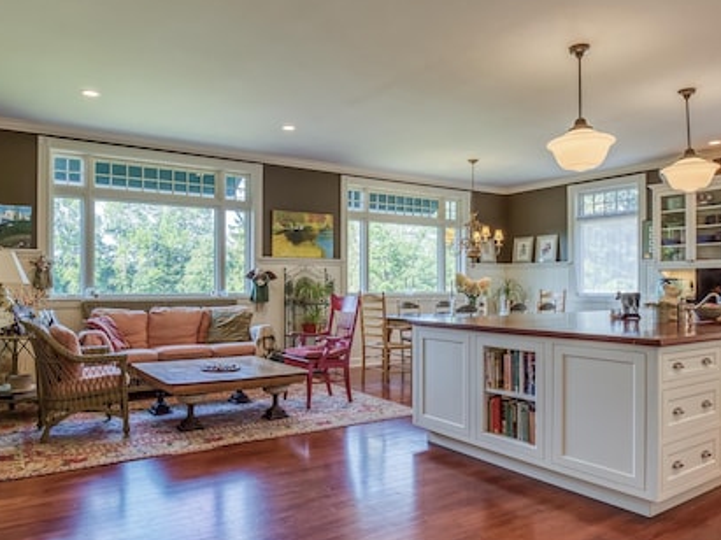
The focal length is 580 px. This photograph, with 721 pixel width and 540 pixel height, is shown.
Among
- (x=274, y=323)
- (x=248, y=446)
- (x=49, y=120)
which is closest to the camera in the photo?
(x=248, y=446)

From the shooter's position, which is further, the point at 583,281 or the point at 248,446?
the point at 583,281

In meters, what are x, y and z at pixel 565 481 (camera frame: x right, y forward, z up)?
(1.17, 3.33, -1.22)

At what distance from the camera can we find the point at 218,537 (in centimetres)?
263

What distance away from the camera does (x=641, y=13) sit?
3717 mm

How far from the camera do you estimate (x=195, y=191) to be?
23.9 feet

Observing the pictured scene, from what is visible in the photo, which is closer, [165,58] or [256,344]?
[165,58]

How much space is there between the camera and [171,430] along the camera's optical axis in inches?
177

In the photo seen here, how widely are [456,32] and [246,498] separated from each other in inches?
127

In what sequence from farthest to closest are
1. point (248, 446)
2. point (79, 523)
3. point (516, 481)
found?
point (248, 446) > point (516, 481) > point (79, 523)

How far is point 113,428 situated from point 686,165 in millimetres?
5214

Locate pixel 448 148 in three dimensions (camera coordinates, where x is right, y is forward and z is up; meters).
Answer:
(1.07, 7.27, 1.49)

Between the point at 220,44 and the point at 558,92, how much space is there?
2.91 metres

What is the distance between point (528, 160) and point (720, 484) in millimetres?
5333

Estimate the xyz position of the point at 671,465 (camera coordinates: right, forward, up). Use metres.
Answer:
(1.58, 2.97, -1.00)

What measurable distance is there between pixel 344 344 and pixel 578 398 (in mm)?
2863

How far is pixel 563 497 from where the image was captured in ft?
10.6

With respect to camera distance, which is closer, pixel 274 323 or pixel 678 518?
pixel 678 518

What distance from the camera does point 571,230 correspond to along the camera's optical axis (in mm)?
9158

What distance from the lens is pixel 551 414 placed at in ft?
11.0

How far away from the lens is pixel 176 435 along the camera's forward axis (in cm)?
435

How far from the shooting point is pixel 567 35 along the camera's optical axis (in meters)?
4.05

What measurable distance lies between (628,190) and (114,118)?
271 inches
